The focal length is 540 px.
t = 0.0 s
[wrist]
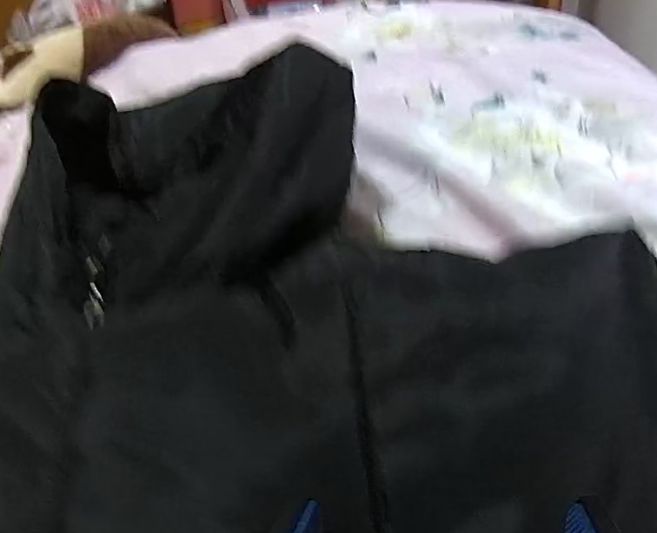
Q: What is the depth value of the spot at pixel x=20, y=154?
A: 57.7 cm.
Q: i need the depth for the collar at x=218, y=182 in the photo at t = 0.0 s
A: 29.2 cm.
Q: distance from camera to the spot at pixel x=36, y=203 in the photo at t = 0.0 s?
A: 34.0 cm.
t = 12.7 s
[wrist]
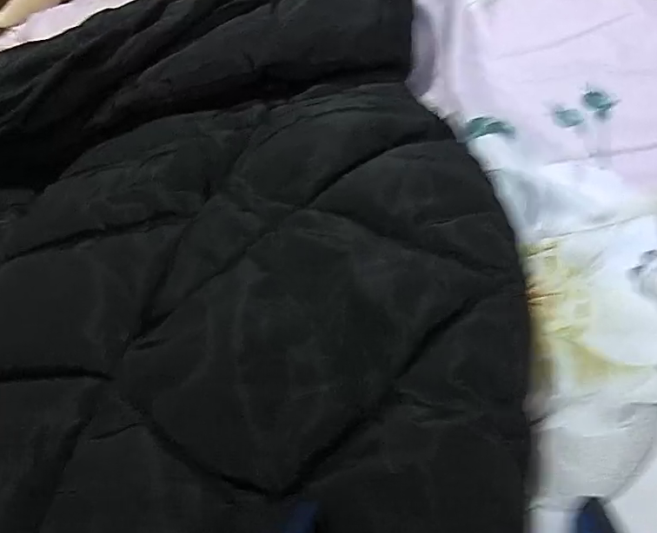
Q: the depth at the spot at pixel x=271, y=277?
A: 18.0 cm.
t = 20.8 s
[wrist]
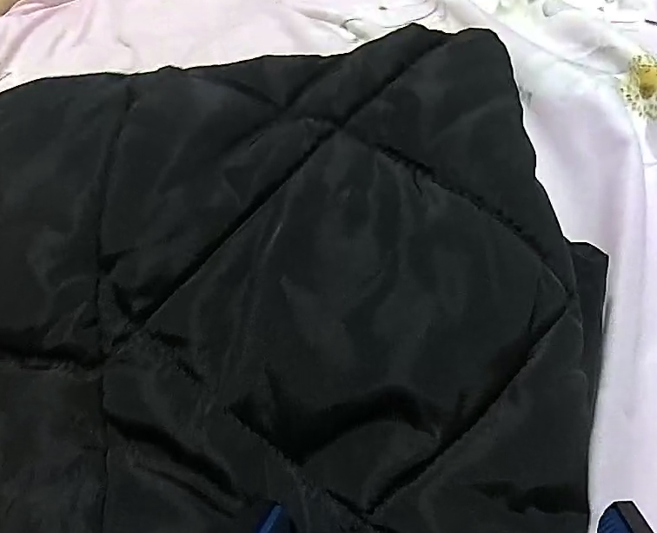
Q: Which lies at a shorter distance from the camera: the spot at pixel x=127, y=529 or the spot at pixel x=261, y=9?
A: The spot at pixel x=127, y=529.
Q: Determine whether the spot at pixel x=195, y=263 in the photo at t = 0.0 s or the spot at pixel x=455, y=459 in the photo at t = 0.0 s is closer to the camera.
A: The spot at pixel x=455, y=459 in the photo at t = 0.0 s.
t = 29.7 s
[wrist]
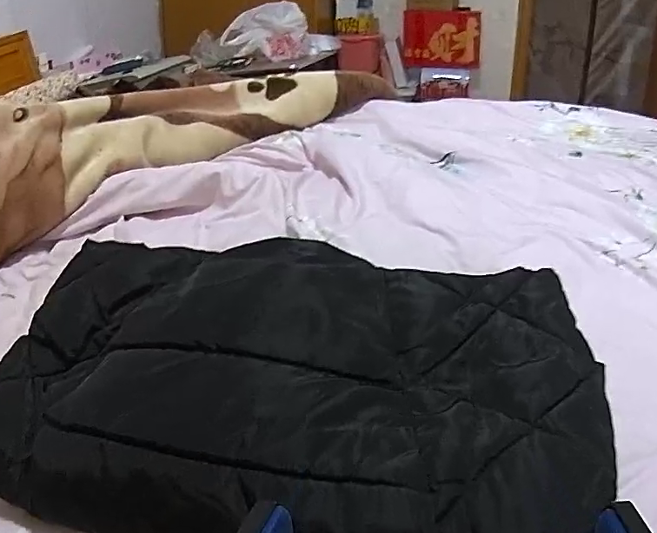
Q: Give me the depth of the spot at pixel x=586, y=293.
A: 55.8 cm.
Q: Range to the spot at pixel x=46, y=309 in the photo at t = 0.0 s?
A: 28.8 cm.
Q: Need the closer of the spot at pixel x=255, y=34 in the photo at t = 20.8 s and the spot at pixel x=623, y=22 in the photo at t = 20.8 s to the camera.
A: The spot at pixel x=623, y=22 in the photo at t = 20.8 s.
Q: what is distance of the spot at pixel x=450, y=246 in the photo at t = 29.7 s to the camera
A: 66.6 cm.
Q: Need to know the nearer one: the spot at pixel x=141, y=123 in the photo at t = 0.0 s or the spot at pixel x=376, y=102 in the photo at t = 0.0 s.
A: The spot at pixel x=141, y=123 in the photo at t = 0.0 s.
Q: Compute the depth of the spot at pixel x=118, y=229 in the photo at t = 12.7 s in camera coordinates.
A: 23.3 cm.
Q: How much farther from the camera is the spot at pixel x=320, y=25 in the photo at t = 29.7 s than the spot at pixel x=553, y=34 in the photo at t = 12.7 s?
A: 211.4 cm.
